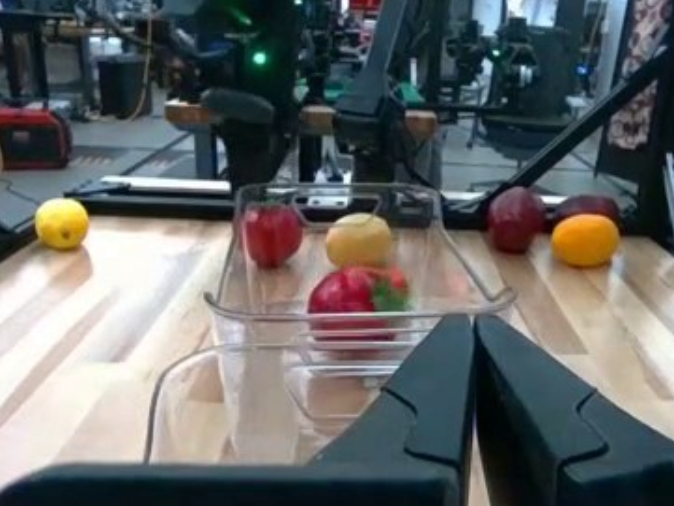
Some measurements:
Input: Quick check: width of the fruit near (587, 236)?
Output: ~7.4 centimetres
